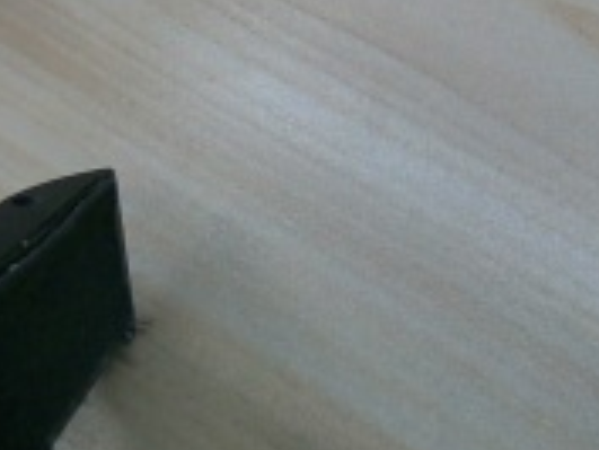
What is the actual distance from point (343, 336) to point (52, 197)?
0.136 feet

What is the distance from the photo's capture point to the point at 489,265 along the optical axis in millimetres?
101

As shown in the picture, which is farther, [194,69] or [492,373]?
[194,69]

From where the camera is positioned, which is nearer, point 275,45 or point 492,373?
point 492,373

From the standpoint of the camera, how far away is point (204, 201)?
11.1 centimetres

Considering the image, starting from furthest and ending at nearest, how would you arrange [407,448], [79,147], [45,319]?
1. [79,147]
2. [407,448]
3. [45,319]

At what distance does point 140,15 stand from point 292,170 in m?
0.040

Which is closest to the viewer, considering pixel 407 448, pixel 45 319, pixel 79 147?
pixel 45 319

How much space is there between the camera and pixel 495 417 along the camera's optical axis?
0.093 meters

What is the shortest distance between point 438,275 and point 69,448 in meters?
0.051

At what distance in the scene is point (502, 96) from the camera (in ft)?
0.360

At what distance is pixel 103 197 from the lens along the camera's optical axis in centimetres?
8.2

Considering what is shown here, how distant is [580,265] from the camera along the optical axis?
0.098m

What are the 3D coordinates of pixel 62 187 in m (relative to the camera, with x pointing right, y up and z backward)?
(-0.024, 0.004, -0.081)

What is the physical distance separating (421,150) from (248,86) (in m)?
0.029

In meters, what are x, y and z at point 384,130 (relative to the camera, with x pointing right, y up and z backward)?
(0.013, 0.014, -0.111)

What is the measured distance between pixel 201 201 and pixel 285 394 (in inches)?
1.21

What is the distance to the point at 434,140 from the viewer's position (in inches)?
4.28

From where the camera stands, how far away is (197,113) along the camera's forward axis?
0.383 feet

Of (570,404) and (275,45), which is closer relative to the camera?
(570,404)

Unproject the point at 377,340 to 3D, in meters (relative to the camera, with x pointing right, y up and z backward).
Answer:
(0.011, -0.015, -0.100)

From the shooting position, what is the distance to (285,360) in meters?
0.101
